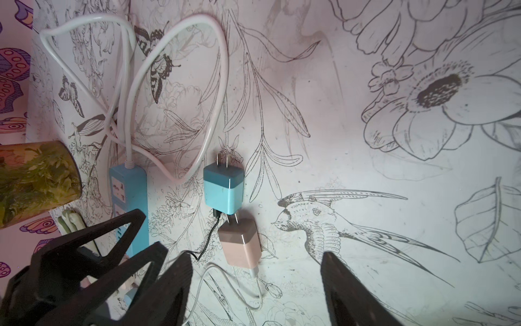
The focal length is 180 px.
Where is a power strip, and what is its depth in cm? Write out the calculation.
Location: (130, 198)
Opposite edges: (113, 211), (147, 207)
Span in the image = sqrt((147 - 113)^2 + (211 - 207)^2) = 34 px
True span ≈ 5.8 cm
Distance from the camera = focal length * true span / span in the image = 180 * 5.8 / 34 = 30.7 cm
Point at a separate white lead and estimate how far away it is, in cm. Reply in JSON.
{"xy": [258, 287], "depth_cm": 24.3}
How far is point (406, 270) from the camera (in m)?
0.16
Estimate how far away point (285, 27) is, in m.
0.15
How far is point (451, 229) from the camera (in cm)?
13.5
